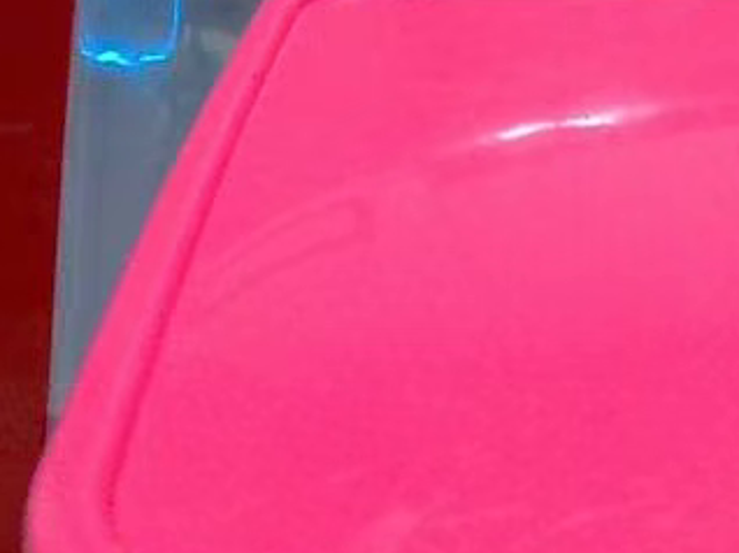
What's the depth to the spot at <665, 108>?
0.079 metres

I'm trying to figure out if the spot at <317, 266> or the spot at <173, 63> is closer to the camera. Which?
The spot at <317, 266>

the spot at <668, 163> or the spot at <201, 8> nearer to camera
The spot at <668, 163>

Could you work out the distance between the spot at <665, 108> and the spot at <317, 266>?
0.034 metres

Estimate the distance between the camera and the spot at <317, 117>.
0.081 metres

How far does the spot at <537, 523> lie from the point of view of this shot?
0.054 metres

